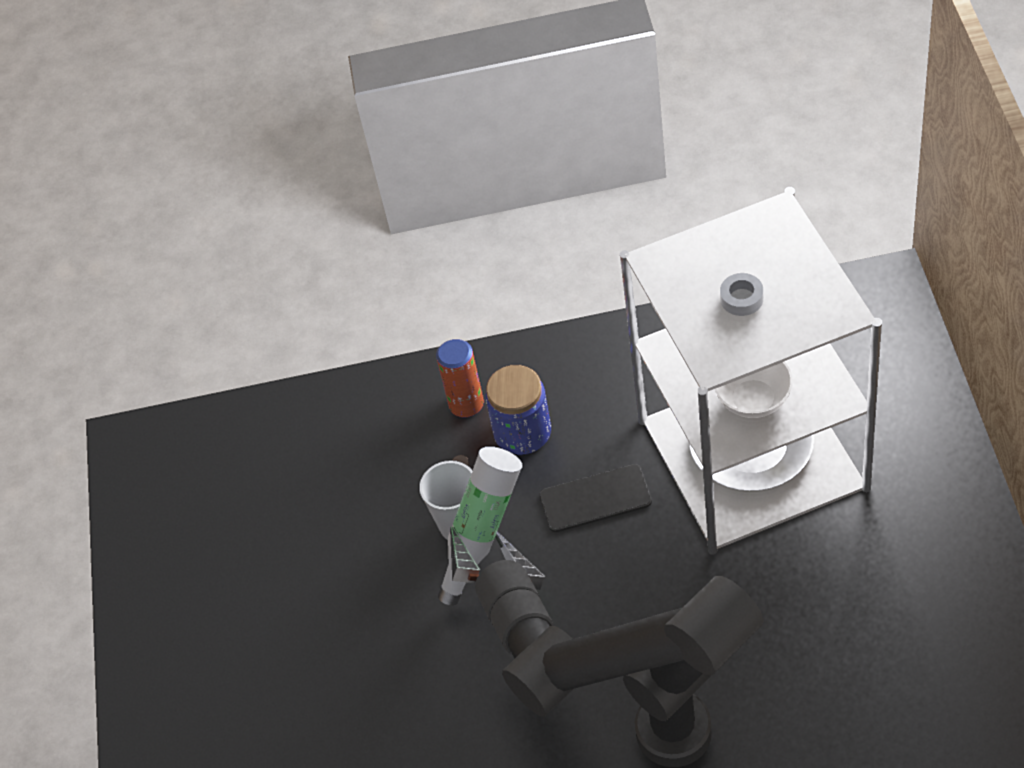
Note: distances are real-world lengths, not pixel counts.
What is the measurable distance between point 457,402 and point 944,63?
84.9 centimetres

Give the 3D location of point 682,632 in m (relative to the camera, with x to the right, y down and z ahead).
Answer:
(0.189, 0.275, 2.071)

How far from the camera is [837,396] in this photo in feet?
8.268

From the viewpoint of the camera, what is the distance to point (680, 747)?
7.963 feet

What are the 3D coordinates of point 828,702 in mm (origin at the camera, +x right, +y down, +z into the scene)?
(419, 422, 2477)

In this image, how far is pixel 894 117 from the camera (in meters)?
4.227

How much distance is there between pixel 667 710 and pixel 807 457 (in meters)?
0.526

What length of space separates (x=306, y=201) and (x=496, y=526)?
191.3cm

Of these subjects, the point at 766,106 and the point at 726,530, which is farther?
the point at 766,106

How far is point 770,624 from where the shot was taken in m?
2.554

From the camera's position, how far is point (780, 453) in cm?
270.0

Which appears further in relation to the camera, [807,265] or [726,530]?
[726,530]

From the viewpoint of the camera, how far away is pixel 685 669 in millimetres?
2191

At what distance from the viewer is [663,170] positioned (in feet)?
13.705

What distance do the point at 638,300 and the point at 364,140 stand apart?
0.821 m

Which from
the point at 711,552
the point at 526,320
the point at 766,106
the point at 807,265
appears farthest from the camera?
the point at 766,106

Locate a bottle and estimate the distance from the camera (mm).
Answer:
(481, 511), 2512 mm

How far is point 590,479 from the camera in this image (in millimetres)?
2716
